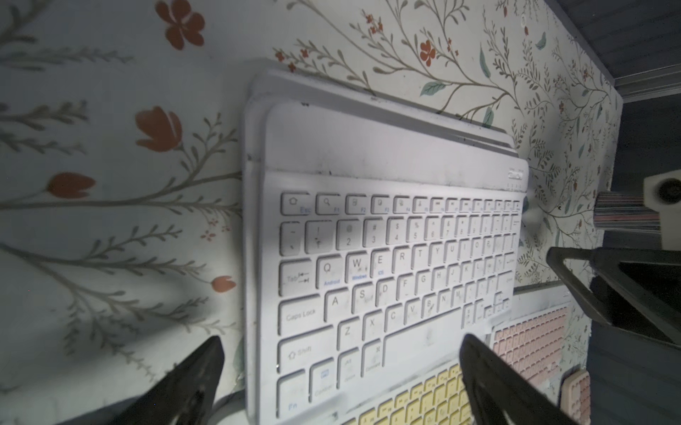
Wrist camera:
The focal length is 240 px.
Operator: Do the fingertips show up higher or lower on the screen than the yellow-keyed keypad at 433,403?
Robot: higher
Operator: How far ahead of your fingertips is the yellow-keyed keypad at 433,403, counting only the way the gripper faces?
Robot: 5.1 centimetres
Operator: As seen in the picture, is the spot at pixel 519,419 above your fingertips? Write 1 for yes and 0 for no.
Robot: 0
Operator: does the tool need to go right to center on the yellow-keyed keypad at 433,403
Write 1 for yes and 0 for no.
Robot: 1
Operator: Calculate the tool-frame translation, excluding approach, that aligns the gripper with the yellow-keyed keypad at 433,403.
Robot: right 8.1 centimetres; down 14.3 centimetres
